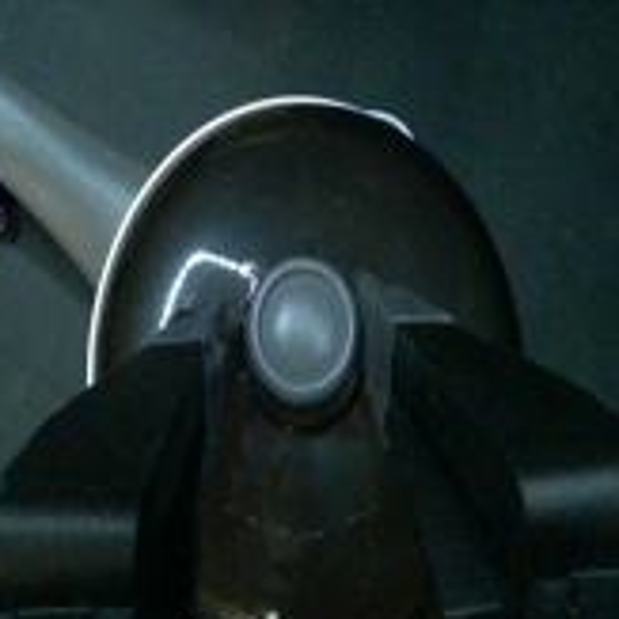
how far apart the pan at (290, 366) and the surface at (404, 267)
3.9 centimetres
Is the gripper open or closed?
The gripper is open, with its two fingers apart on either side of the knob.
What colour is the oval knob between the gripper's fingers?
The oval knob is grey.
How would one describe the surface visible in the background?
A plain, dark surface
